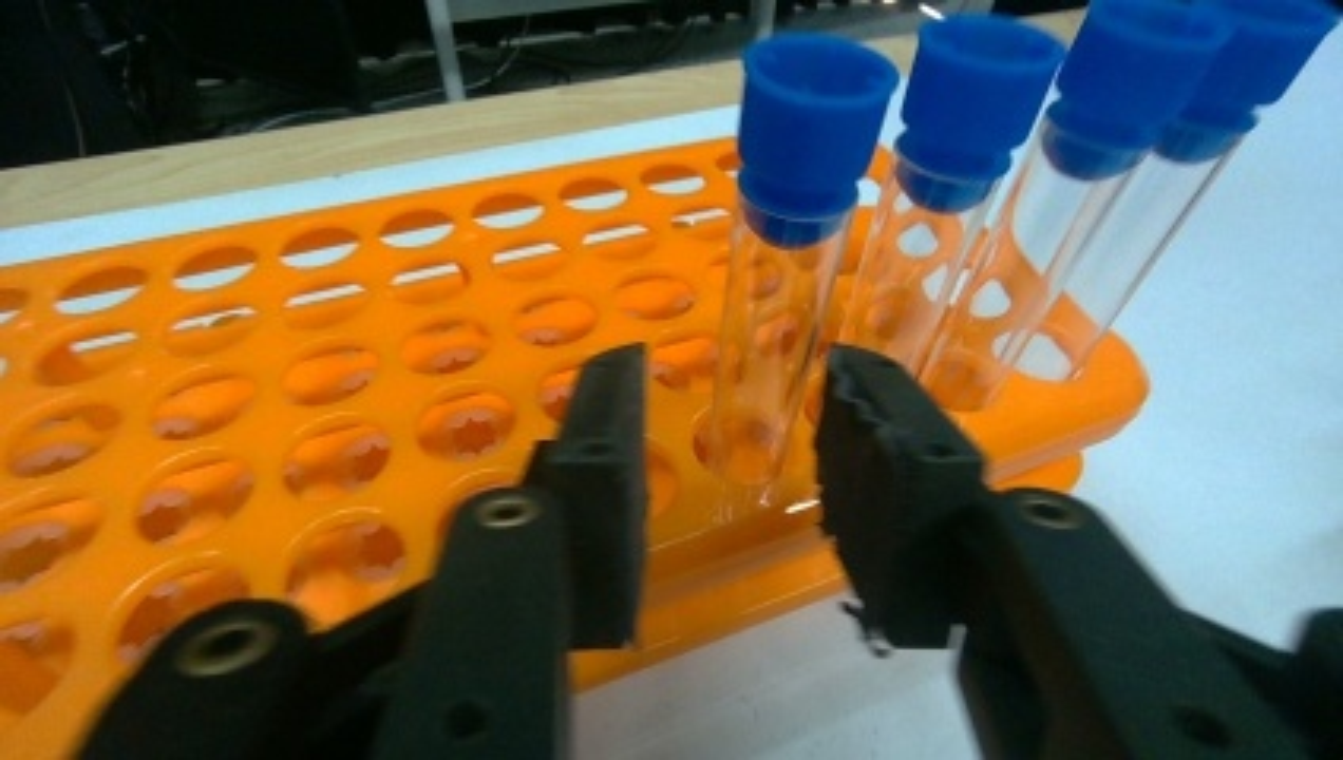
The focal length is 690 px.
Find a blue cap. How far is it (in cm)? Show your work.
Position in the image: (821, 83)
Edge pixels: (738, 134), (871, 146)
Size in the image = √((871 - 738)² + (146 - 134)²) = 134 px
Physical size ≈ 1.4 cm
Distance from the camera = focal length · physical size / size in the image = 690 · 1.4 / 134 = 7.2 cm
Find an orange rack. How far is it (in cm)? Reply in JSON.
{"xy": [292, 375], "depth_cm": 13.5}
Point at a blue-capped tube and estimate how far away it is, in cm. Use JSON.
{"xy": [1164, 201], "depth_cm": 10.6}
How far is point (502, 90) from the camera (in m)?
1.76
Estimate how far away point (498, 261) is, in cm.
16.2
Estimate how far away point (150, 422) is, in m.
0.12
